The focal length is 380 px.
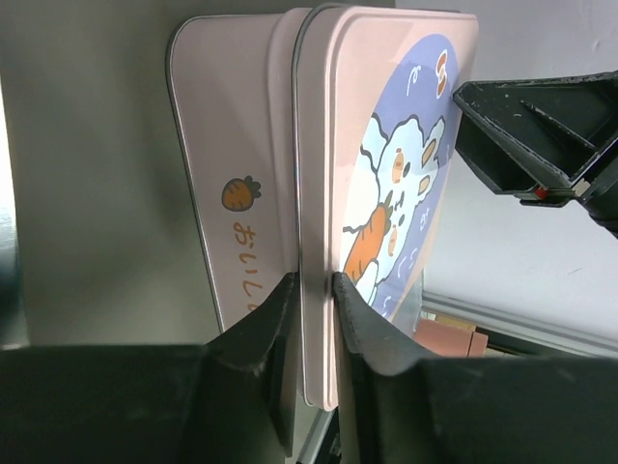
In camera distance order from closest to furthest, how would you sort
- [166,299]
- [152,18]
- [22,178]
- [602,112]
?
1. [22,178]
2. [152,18]
3. [166,299]
4. [602,112]

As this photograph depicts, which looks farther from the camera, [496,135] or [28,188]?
[496,135]

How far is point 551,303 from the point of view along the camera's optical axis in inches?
24.60

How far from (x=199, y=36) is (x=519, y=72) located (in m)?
0.374

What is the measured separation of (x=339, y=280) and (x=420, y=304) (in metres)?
0.661

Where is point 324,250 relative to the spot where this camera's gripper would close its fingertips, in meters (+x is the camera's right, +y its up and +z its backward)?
(0.003, 0.013, 0.017)

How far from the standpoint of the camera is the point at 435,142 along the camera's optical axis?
0.219 m

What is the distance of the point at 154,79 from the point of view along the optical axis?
0.125m

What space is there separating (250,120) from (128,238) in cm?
5.8

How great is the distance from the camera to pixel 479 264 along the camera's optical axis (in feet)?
2.081

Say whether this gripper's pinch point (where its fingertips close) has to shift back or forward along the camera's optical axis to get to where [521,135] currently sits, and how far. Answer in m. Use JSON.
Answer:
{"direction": "forward", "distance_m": 0.059}

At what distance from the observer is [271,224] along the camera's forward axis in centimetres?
14.0

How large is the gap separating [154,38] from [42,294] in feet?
0.284

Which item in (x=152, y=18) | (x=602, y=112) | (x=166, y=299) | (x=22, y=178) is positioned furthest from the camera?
(x=602, y=112)

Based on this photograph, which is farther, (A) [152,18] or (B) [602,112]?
(B) [602,112]

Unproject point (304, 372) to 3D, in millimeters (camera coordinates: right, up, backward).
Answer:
(-4, -62, -166)

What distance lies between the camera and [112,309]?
129 mm

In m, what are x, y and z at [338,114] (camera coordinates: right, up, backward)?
(0.007, 0.035, -0.113)

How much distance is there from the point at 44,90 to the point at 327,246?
0.307 ft

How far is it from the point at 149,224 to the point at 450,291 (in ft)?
2.248

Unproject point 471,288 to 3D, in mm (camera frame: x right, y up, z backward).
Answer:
(290, -103, -691)

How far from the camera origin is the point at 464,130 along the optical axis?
0.883 feet

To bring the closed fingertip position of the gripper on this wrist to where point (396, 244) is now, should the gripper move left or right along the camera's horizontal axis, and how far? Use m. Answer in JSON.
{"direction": "right", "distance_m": 0.045}

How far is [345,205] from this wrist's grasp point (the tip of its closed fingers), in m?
0.034

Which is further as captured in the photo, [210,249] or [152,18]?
[210,249]

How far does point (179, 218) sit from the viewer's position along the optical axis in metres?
0.149

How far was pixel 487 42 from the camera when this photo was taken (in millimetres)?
376
